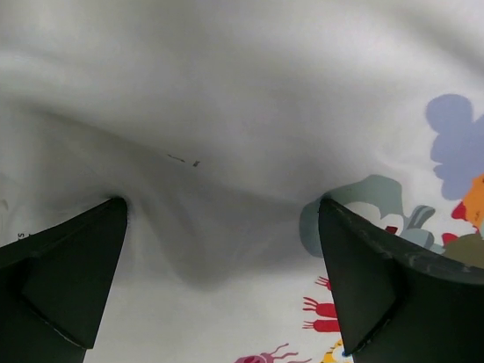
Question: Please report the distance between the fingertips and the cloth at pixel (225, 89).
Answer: I estimate 5.1 centimeters.

